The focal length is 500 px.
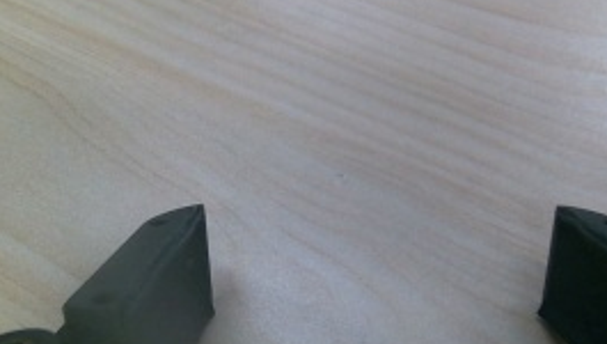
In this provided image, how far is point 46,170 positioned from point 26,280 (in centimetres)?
2.9

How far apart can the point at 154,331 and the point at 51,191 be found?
0.226 ft

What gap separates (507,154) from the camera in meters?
0.121

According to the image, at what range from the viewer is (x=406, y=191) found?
11.7cm

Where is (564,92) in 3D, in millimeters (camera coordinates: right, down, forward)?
(70, -21, 132)

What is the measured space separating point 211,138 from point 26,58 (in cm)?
6.4

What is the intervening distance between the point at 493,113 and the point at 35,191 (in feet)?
0.381

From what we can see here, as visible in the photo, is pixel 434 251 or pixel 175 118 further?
pixel 175 118

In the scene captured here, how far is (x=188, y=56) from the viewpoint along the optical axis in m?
0.146

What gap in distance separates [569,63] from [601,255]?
8.3 centimetres

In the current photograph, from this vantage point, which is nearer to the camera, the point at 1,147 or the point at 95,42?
the point at 1,147

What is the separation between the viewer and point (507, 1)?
15.3 cm

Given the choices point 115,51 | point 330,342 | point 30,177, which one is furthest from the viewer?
point 115,51

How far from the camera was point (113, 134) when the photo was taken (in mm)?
132

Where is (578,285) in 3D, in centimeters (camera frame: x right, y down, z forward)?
(4.5, 1.8, 7.7)

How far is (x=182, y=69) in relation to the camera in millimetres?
143

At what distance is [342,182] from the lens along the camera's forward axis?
0.393 ft

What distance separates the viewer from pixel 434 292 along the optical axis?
10.3 centimetres

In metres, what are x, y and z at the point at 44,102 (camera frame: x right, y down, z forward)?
(-0.070, -0.019, 0.139)

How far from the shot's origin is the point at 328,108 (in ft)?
0.435

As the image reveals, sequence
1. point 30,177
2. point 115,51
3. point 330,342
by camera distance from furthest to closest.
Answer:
point 115,51, point 30,177, point 330,342

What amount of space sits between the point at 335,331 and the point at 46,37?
122mm

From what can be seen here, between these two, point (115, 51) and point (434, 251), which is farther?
point (115, 51)
